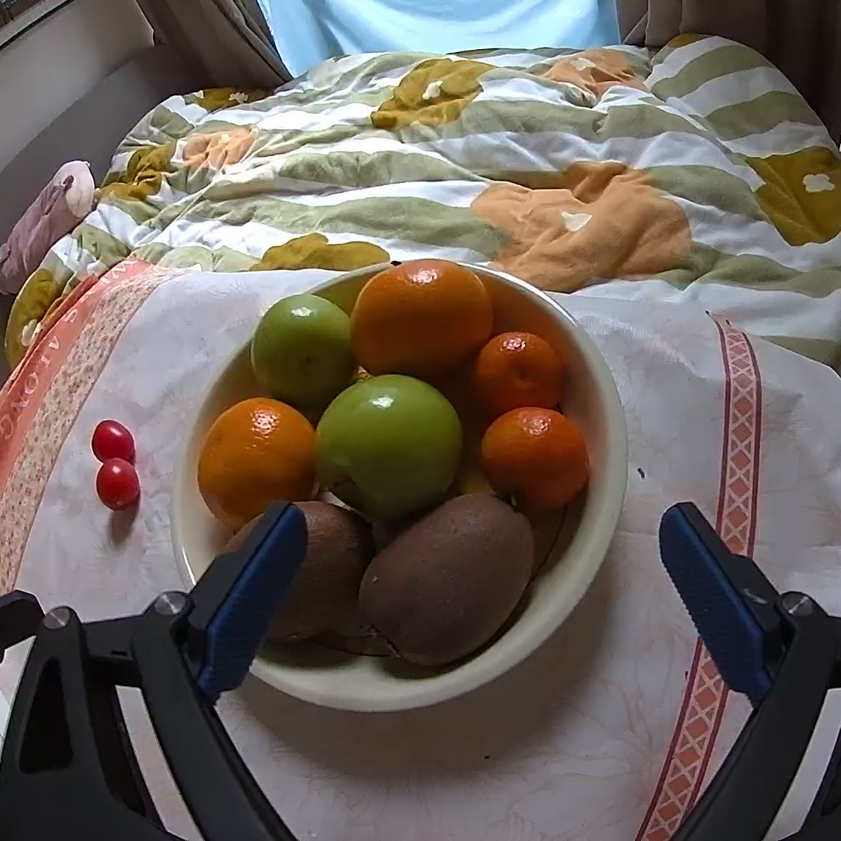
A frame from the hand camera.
How wide must the gripper open to fit around the green fruit at (390, 436)?
(A) 0.5 cm
(B) 5.2 cm
(C) 2.4 cm
(D) 1.1 cm
-> (B) 5.2 cm
The small orange fruit at (535, 453) width?
(A) 5.1 cm
(B) 3.6 cm
(C) 7.2 cm
(D) 10.1 cm
-> (B) 3.6 cm
In this picture, how far from the camera is the small orange fruit at (535, 453)?
(A) 28.8 cm
(B) 14.9 cm
-> (B) 14.9 cm
